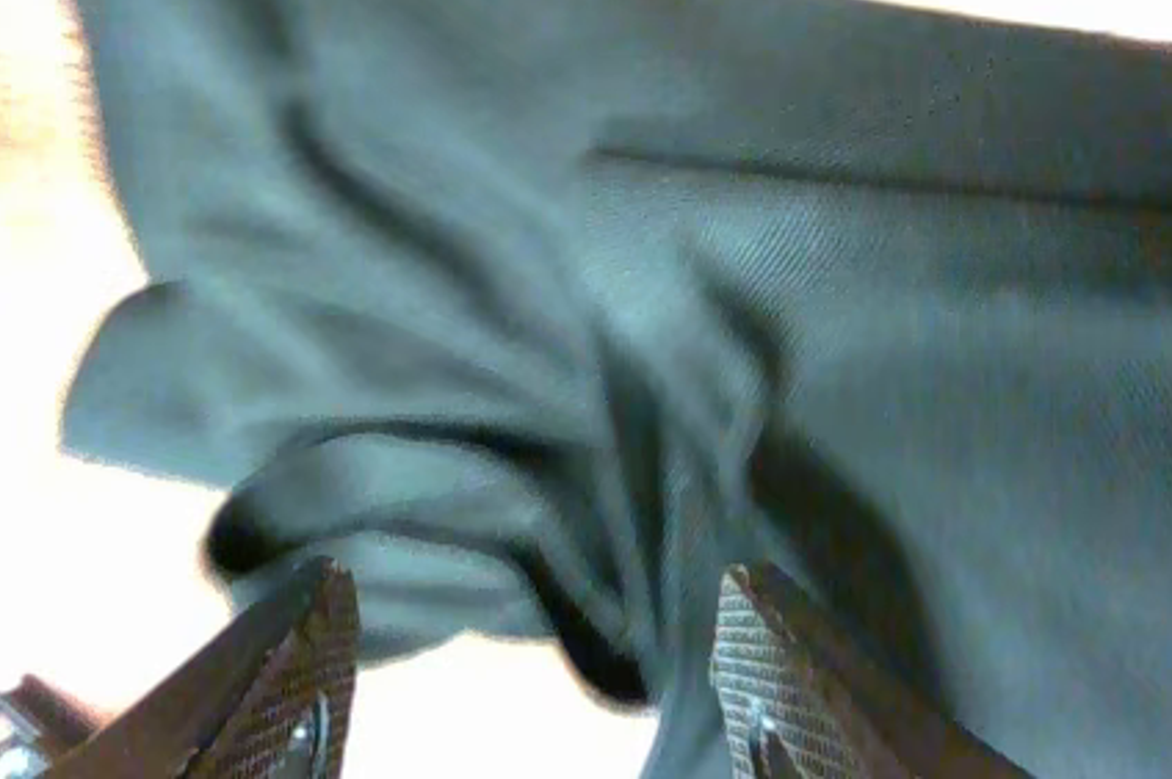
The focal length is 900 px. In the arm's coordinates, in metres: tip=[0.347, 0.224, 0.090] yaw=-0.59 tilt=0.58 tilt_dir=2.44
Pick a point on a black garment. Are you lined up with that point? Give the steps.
Black garment: at (686, 269)
Going straight down, the gripper lands at: (764, 364)
Gap right in the image ≈ -0.014 m
Gap up in the image ≈ 0.014 m
Image right, in the arm's axes = (cos(yaw), sin(yaw)) = (cos(-0.59), sin(-0.59)) = (0.831, -0.556)
Image up, in the arm's axes = (-sin(yaw), cos(yaw)) = (0.556, 0.831)
Move = gap right × image right + gap up × image up = -0.014 × (0.831, -0.556) + 0.014 × (0.556, 0.831) = (-0.004, 0.019) m
Target = tip + move = (0.347, 0.224) + (-0.004, 0.019) = (0.343, 0.243) m
Distance to move = √((-0.004)² + 0.019²) = 0.019 m
Lined up (within 0.02 m)? 0.019 < 0.02, so yes
